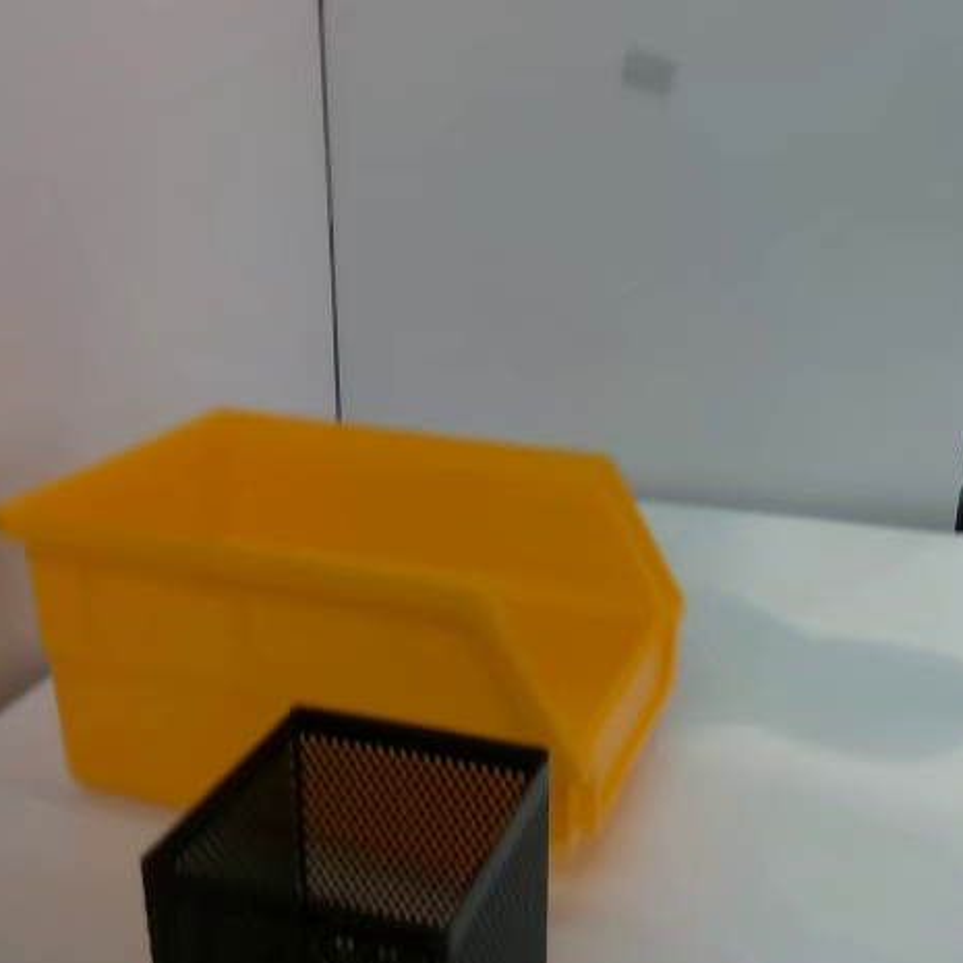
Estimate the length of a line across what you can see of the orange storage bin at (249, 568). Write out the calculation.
Physical size ≈ 23.8 cm
Edge pixels: (34, 589), (672, 658)
Apparent size = √((672 - 34)² + (658 - 589)²) = 642 px
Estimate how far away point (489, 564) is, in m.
0.527
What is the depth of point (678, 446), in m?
0.795
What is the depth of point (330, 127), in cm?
76.2
